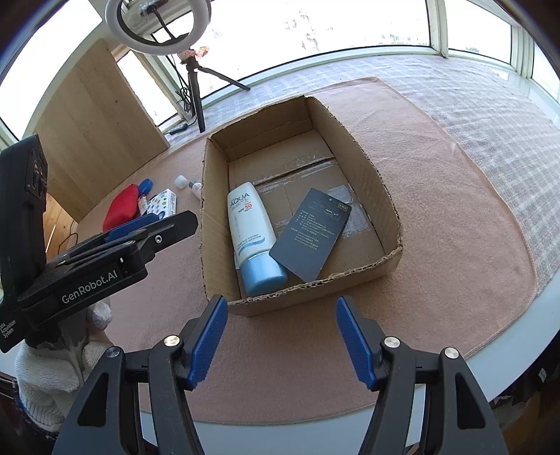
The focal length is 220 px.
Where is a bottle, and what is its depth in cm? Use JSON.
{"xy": [253, 237], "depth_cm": 21.0}
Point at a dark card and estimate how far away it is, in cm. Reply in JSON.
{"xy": [302, 248], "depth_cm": 20.2}
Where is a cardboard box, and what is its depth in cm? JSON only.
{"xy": [292, 147], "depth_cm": 29.6}
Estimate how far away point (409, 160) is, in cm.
23.5
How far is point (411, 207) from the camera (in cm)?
20.9
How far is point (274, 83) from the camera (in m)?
0.459
